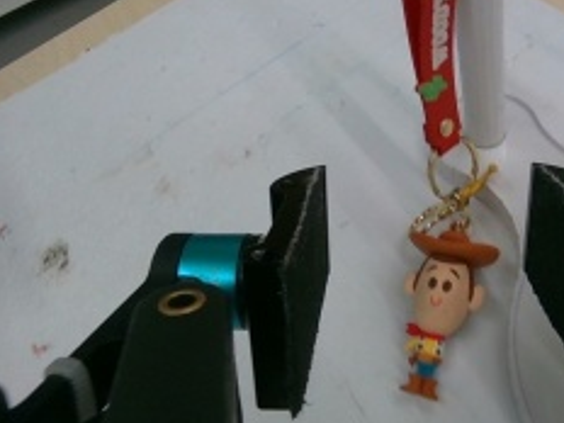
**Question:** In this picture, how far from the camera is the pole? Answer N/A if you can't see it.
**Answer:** roughly 19.5 centimetres

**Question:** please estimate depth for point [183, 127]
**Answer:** roughly 36.1 centimetres

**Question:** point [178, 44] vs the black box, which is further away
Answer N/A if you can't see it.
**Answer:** N/A

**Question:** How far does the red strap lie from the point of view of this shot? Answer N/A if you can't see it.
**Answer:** roughly 17.9 centimetres

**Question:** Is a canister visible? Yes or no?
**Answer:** no

